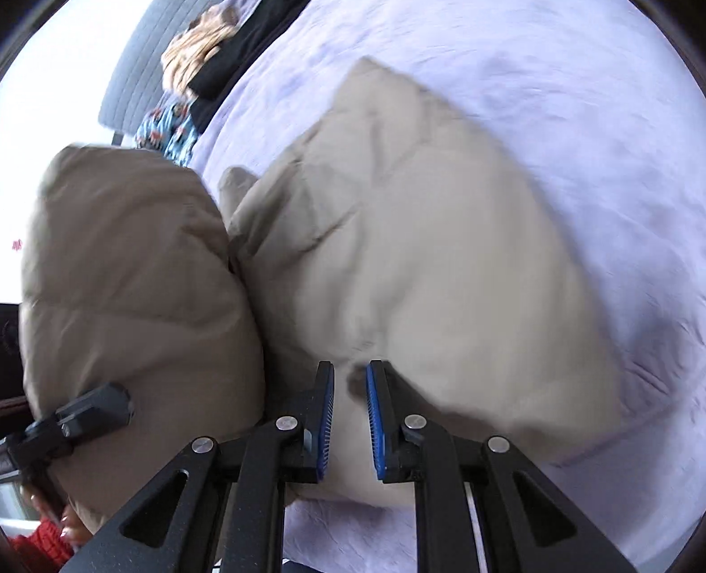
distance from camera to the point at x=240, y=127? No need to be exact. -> 40 centimetres.
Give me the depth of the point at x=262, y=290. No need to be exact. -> 17 centimetres.
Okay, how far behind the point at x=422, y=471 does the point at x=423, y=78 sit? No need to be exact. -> 12 centimetres.
